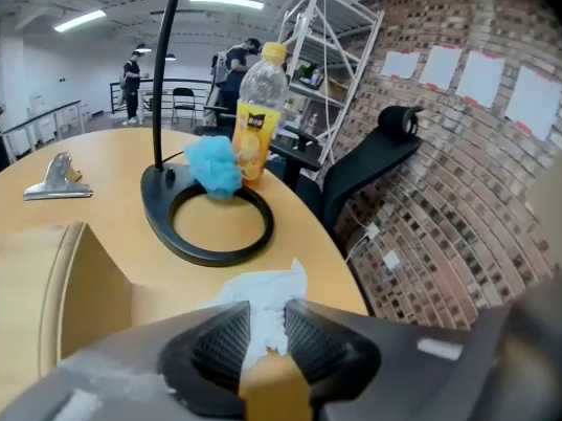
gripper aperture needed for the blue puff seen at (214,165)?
2.7 inches
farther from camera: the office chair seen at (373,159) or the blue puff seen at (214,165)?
the office chair
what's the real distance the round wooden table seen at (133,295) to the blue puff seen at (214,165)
6.9 inches
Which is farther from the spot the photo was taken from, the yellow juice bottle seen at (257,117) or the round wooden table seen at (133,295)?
the yellow juice bottle
